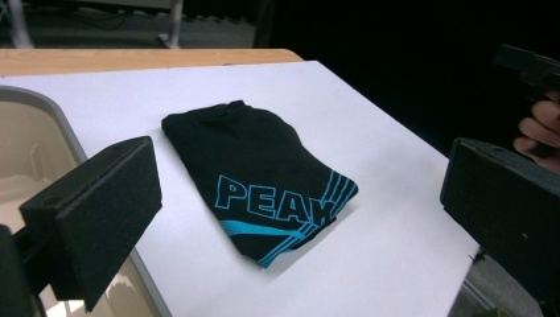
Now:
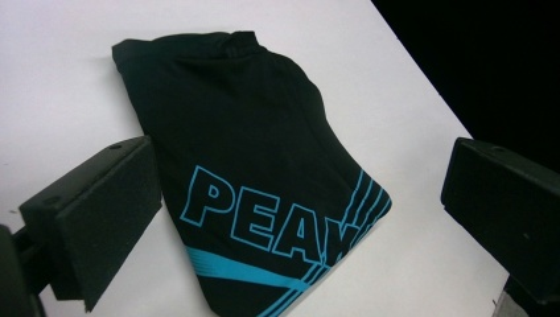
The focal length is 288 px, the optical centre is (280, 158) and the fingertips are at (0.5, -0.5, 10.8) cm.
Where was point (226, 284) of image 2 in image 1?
[248, 236]
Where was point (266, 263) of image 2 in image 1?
[273, 224]
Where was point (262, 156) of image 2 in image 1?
[260, 167]
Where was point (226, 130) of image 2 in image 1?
[234, 155]
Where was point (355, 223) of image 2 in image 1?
[331, 200]
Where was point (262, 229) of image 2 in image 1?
[267, 207]
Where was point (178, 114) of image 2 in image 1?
[204, 149]
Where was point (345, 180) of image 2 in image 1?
[320, 176]
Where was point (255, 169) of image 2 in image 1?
[257, 175]
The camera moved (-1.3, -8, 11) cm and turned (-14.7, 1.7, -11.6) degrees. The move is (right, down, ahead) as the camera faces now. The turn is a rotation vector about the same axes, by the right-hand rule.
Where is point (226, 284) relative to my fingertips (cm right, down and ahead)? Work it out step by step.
Same point in image 1: (248, 236)
Lens distortion: small
Corrected for the turn = (248, 236) rotated by (14.7, -1.7, 11.6) degrees = (233, 152)
Disparity in y = 152 − 284 = -132 px
Pixels from centre = 152 − 158 = -6 px
Depth = (focal length × move down − pixels from centre × move ahead) ÷ disparity = (288 × (-8) − (-6) × 11) ÷ (-132) = (-2304 − (-66)) ÷ (-132) = -2238 ÷ (-132) = 17.0 cm
Right of the camera = (x − centre x) × depth ÷ focal length = (226 − 280) × 17.0 ÷ 288 = -3.2 cm
Down from the camera = (y − centre y) × depth ÷ focal length = (284 − 158) × 17.0 ÷ 288 = 7.4 cm
From the fingertips = (right, down, depth) − fingertips = (-3.2, 7.4, 17.0) − (0.5, -0.5, 10.8) = (-3.7, 7.9, 6.2) cm
Would closing now pinch that exact spot? no
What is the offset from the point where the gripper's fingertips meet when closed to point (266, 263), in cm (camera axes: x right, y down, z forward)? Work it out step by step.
Same point in image 1: (273, 224)
Lens distortion: small
Corrected for the turn = (273, 224) rotated by (14.7, -1.7, 11.6) degrees = (259, 146)
Disparity in y = 146 − 263 = -117 px
Pixels from centre = 146 − 158 = -12 px
Depth = (focal length × move down − pixels from centre × move ahead) ÷ disparity = (288 × (-8) − (-12) × 11) ÷ (-117) = (-2304 − (-132)) ÷ (-117) = -2172 ÷ (-117) = 18.6 cm
Right of the camera = (x − centre x) × depth ÷ focal length = (266 − 280) × 18.6 ÷ 288 = -0.9 cm
Down from the camera = (y − centre y) × depth ÷ focal length = (263 − 158) × 18.6 ÷ 288 = 6.8 cm
From the fingertips = (right, down, depth) − fingertips = (-0.9, 6.8, 18.6) − (0.5, -0.5, 10.8) = (-1.4, 7.3, 7.8) cm
Would closing now pinch that exact spot? no
